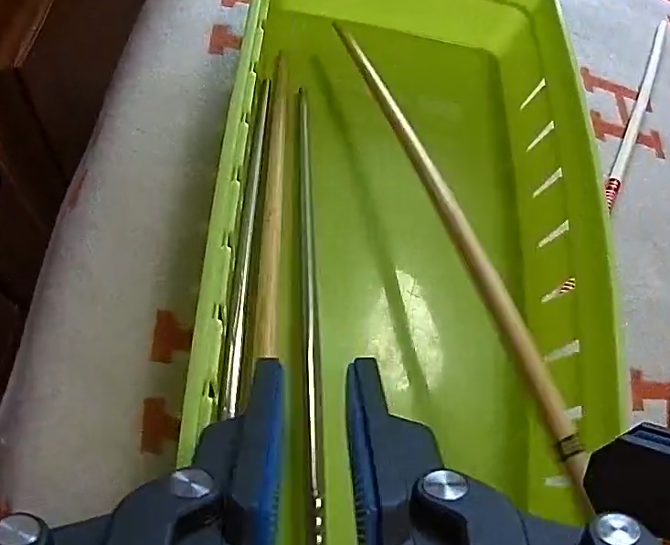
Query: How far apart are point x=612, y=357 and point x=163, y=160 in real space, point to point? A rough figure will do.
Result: Roughly 16 centimeters in a straight line.
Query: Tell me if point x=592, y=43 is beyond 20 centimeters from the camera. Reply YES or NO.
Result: YES
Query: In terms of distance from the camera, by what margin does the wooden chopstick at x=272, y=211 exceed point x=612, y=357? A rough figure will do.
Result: About 4 centimeters.
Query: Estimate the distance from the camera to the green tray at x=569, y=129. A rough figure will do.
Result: About 18 centimeters.
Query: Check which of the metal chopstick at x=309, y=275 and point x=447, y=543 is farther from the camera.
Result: My answer is the metal chopstick at x=309, y=275.
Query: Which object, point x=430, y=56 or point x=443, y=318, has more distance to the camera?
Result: Point x=430, y=56 is the more distant one.
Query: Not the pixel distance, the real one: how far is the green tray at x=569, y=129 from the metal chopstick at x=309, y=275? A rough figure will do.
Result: Just about 10 centimeters.
